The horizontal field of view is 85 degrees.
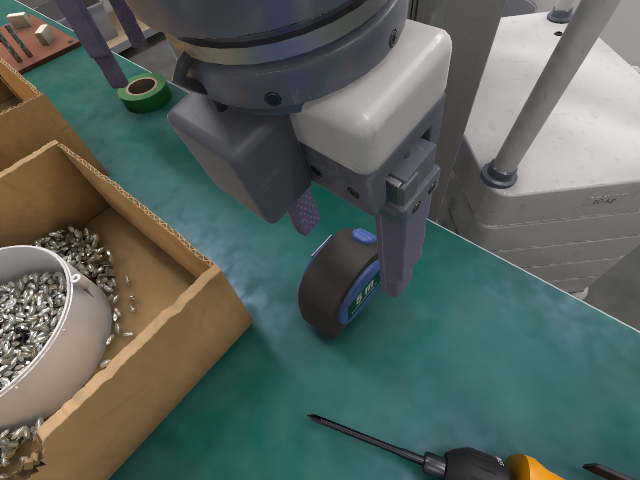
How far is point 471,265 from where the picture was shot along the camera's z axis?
0.951ft

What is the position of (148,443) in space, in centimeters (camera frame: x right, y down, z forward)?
(-11.5, 13.7, 23.4)

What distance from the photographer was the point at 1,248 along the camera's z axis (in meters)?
0.269

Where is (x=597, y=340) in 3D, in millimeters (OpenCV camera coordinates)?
(198, 72, 248)

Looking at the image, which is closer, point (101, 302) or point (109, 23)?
point (101, 302)

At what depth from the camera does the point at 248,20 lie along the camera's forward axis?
62mm

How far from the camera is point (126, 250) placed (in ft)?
1.061

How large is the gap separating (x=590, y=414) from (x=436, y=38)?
0.842ft

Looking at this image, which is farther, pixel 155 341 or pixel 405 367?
pixel 405 367

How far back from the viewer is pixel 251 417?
0.781 feet

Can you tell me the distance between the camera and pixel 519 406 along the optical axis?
22.9 centimetres

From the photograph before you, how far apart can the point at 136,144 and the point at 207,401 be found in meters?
0.316

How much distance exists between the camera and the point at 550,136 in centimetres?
56.7

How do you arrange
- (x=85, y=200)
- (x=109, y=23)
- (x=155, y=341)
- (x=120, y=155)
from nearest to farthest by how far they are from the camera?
(x=155, y=341) → (x=85, y=200) → (x=120, y=155) → (x=109, y=23)

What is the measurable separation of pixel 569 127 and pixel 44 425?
734mm

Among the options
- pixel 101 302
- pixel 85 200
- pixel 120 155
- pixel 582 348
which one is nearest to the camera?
pixel 582 348

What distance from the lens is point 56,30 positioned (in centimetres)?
59.3

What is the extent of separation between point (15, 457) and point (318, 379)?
0.683 ft

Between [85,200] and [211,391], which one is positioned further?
[85,200]

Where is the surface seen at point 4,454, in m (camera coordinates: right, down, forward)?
(-0.207, 0.140, 0.228)

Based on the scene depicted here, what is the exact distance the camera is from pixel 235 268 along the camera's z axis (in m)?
0.307

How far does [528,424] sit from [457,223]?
47.7 centimetres

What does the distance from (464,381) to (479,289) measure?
74 mm
